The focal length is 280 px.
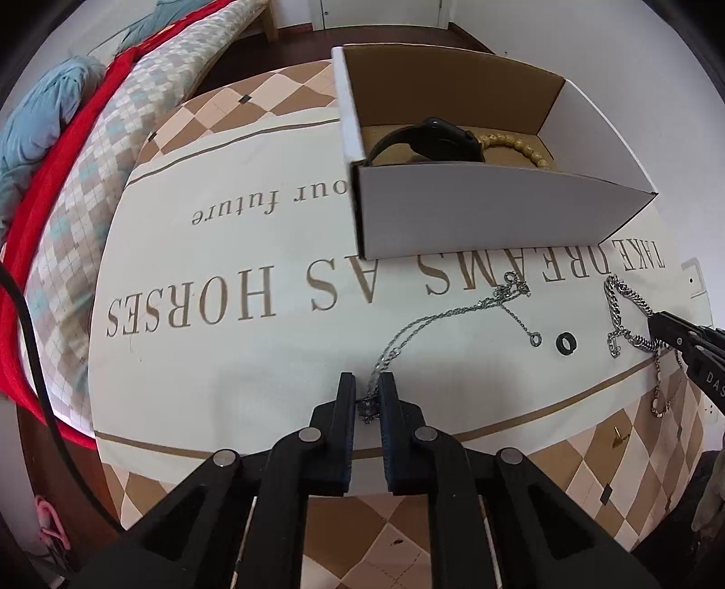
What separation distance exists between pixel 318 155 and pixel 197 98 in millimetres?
221

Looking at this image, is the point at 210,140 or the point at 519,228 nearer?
the point at 519,228

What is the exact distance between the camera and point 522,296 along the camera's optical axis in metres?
0.140

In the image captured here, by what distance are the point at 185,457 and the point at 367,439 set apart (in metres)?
0.106

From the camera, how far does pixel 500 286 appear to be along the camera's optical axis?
0.142m

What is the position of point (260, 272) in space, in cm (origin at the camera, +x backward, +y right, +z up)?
(-14.7, -5.8, 2.0)

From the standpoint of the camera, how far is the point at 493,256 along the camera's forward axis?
14.8 cm

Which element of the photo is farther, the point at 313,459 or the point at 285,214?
the point at 285,214

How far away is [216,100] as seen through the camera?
206mm

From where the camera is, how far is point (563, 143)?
15.3 cm

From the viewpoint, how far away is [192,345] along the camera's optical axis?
13.6 centimetres

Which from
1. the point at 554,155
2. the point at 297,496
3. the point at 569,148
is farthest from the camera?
the point at 554,155

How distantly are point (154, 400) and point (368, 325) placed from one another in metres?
0.138

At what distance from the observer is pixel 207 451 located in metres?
0.119

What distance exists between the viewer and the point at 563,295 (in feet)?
0.460

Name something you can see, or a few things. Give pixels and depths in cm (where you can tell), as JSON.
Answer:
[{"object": "white cardboard box", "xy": [476, 212], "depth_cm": 11.0}, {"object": "bed", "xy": [82, 150]}, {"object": "small gold stud", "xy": [618, 438]}, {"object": "beaded bracelet", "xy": [521, 145]}, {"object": "black ring", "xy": [565, 342]}, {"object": "black watch band", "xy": [426, 141]}]

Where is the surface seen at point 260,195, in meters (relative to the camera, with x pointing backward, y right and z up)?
(-0.163, -0.068, 0.073)

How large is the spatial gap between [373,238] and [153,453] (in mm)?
181
